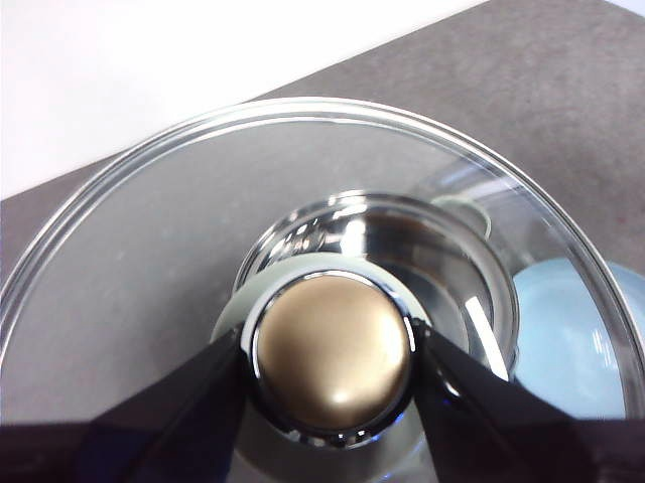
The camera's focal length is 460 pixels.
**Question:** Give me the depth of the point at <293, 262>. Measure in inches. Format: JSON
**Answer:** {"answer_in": 4.9}

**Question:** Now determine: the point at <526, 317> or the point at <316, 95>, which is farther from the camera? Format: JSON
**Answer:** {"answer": "point at <316, 95>"}

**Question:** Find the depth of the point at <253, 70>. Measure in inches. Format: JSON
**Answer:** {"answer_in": 30.9}

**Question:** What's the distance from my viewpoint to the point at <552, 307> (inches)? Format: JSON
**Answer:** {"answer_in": 19.9}

